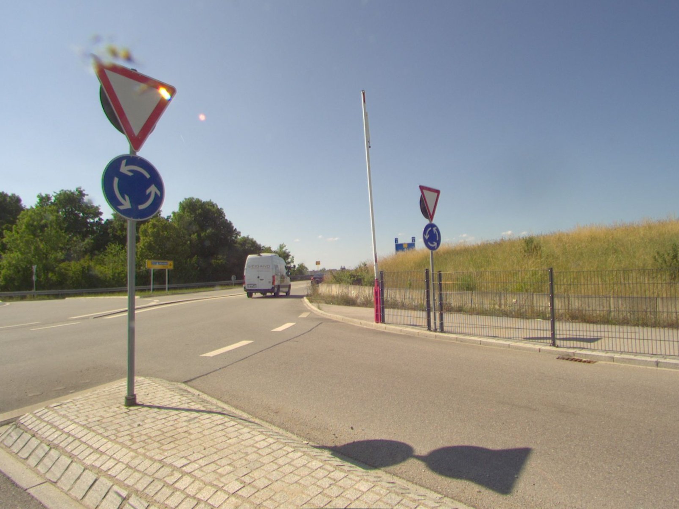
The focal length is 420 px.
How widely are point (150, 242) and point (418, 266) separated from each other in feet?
121

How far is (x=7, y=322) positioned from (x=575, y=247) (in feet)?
70.5

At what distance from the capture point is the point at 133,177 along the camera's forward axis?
12.8 ft

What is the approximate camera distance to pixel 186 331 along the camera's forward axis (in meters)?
10.1

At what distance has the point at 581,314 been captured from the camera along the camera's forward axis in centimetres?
1100

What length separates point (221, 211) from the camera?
6806cm

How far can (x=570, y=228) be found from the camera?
21.4 m

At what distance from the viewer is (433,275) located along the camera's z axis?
20752 mm

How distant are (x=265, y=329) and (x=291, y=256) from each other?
64.0 metres

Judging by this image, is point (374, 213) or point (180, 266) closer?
point (374, 213)

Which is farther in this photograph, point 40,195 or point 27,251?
point 40,195

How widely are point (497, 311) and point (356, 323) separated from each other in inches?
192

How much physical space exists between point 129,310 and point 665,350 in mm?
16536

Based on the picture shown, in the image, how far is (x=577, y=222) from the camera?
2205 cm

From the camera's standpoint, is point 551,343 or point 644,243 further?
point 644,243

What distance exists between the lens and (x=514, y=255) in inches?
707

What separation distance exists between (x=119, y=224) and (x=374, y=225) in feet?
188

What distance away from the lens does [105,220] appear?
59.2m

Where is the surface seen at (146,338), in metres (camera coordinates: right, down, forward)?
(-4.16, 1.74, 9.03)

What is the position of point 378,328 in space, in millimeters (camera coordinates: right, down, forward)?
(959, 1742, 10094)

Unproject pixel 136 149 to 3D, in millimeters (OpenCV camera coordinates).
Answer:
(-1902, -943, 3956)

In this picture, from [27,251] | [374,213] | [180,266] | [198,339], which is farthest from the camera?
[180,266]

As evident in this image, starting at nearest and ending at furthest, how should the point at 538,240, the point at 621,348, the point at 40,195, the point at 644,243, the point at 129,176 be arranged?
1. the point at 129,176
2. the point at 621,348
3. the point at 644,243
4. the point at 538,240
5. the point at 40,195
